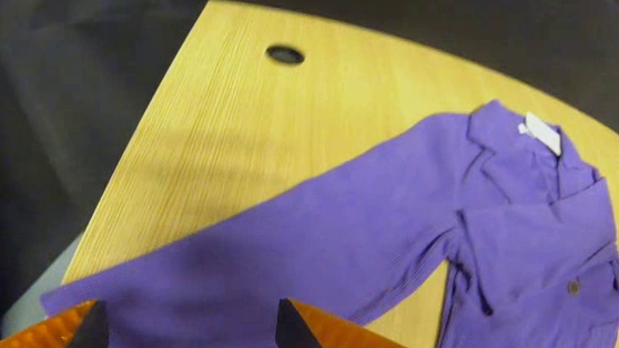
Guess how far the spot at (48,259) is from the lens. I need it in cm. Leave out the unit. 76.9
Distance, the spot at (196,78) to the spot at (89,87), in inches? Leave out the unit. 14.9
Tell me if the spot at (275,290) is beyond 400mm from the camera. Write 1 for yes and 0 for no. 0
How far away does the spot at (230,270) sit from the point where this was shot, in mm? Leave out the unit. 276
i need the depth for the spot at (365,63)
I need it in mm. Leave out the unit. 517
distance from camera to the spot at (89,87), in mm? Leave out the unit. 610
